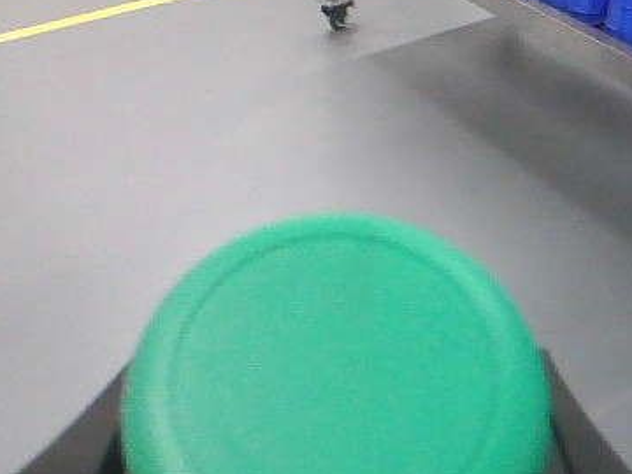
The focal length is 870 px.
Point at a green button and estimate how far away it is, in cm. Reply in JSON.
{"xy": [334, 408], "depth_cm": 7.8}
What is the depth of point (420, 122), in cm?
214.3
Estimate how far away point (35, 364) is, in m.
1.505
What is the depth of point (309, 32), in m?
2.575
